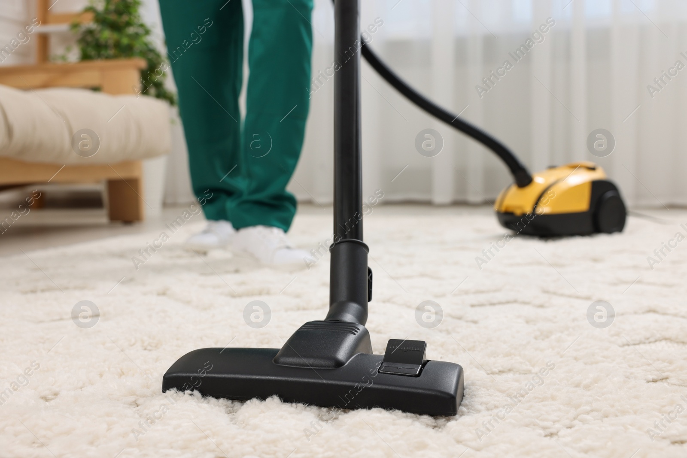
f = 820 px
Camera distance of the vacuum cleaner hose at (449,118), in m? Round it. Approximately 1.7 metres.
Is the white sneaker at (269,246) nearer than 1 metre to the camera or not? No.
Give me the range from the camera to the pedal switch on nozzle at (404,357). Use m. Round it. Approximately 0.9 metres.
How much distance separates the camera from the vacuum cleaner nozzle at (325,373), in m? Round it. Approximately 0.9 metres.
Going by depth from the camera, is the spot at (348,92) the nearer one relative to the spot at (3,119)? Yes.
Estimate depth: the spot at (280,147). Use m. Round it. Approximately 1.5 metres.
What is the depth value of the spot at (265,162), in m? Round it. Approximately 1.5 metres.
